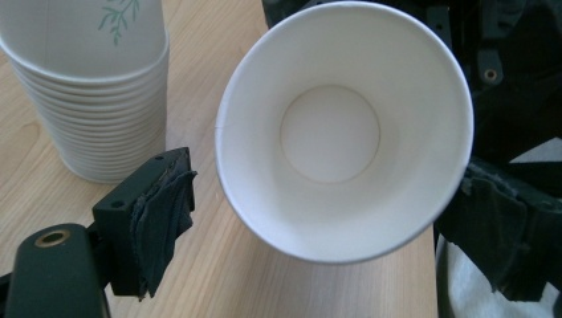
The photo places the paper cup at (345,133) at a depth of 10.3 cm.
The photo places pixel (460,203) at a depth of 8.4 cm.
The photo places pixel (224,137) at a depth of 8.0 cm.
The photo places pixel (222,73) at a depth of 29.9 cm.
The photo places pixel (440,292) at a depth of 26.2 cm.
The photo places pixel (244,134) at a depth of 8.7 cm.
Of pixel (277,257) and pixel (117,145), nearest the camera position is pixel (117,145).
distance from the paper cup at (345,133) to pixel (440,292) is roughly 24.0 cm
